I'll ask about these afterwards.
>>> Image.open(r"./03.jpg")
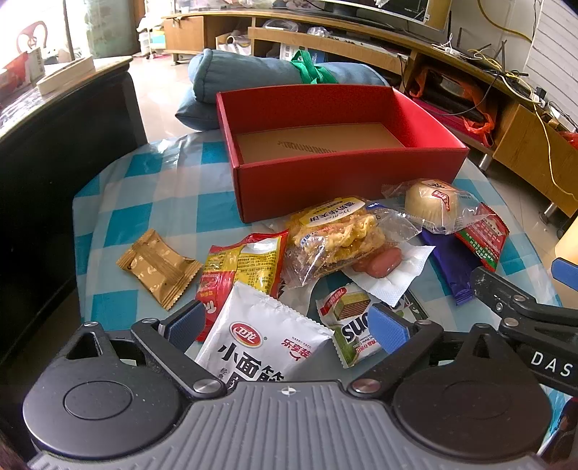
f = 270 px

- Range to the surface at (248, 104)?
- 335 millimeters.
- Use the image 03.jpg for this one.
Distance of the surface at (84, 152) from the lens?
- 272 millimeters.
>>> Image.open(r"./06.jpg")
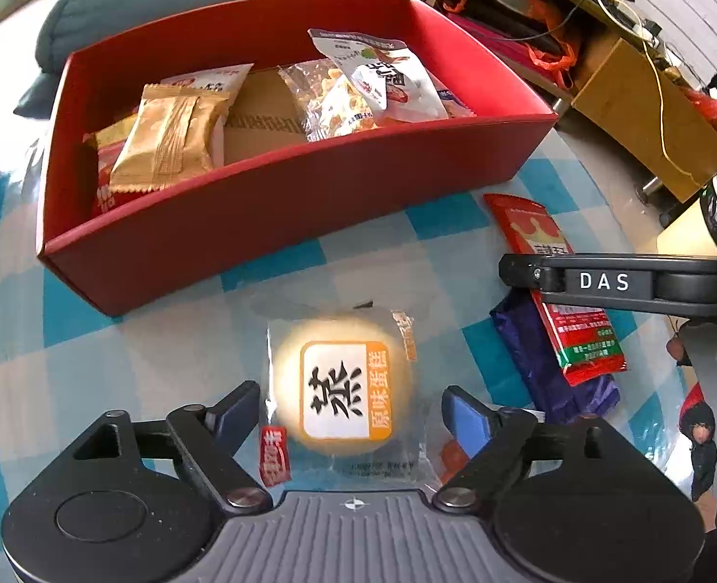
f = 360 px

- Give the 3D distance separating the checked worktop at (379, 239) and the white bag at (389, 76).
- 93 millimeters.
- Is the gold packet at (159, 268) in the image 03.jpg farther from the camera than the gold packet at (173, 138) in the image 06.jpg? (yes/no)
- Yes.
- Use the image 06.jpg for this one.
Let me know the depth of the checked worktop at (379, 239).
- 200 millimeters.
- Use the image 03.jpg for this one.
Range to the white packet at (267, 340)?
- 159 millimeters.
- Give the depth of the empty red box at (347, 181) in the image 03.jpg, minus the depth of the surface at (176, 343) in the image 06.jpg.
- 101 millimeters.
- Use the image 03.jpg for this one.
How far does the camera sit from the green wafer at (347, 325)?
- 193 millimeters.
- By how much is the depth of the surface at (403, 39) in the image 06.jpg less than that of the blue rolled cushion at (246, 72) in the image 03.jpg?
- 69 millimeters.
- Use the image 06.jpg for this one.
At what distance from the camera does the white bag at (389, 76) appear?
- 167 millimeters.
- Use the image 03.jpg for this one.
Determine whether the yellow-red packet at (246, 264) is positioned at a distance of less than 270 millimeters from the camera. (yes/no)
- Yes.
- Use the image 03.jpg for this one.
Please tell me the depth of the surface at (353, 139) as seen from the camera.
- 371 millimeters.
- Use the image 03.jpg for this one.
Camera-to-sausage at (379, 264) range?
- 206 millimeters.
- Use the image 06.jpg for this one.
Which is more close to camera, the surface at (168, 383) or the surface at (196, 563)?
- The surface at (196, 563).
